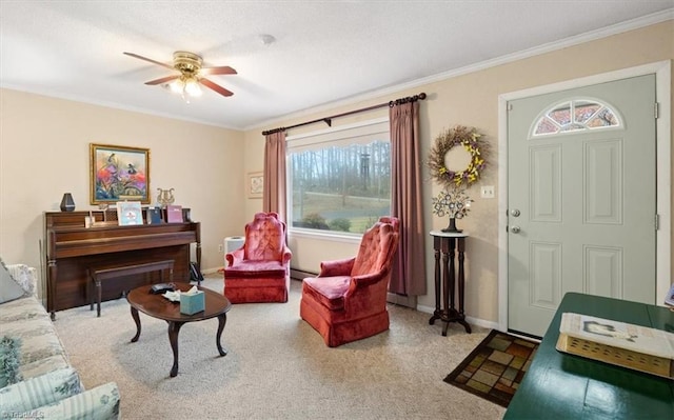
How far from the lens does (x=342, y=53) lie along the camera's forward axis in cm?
292

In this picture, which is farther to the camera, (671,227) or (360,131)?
(360,131)

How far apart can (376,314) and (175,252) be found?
3.25 m

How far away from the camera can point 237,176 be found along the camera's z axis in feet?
19.3

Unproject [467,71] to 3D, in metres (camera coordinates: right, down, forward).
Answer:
(1.26, -1.35, 3.22)

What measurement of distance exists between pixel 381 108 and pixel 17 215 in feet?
14.1

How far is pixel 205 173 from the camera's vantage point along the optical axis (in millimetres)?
5438

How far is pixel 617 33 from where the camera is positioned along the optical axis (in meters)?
2.49

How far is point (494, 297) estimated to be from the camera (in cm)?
312

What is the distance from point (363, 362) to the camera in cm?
251

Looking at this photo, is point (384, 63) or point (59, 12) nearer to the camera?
point (59, 12)

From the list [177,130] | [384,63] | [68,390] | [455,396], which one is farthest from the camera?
[177,130]

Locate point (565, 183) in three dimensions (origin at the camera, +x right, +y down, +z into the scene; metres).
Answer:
(1.88, -0.22, 2.73)

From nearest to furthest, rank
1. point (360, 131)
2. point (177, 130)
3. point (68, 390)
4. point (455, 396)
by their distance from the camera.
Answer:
point (68, 390), point (455, 396), point (360, 131), point (177, 130)

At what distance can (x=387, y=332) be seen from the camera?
305 centimetres

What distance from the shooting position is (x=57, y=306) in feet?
12.3

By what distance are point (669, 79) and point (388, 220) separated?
2340 millimetres

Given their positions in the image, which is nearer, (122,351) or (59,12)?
(59,12)

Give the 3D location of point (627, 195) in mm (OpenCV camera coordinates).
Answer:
(2168, -110, 2484)

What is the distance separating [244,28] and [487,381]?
3.05 m

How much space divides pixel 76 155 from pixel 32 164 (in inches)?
17.4

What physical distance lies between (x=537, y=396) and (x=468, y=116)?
114 inches

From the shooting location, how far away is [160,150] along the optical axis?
4.89 m
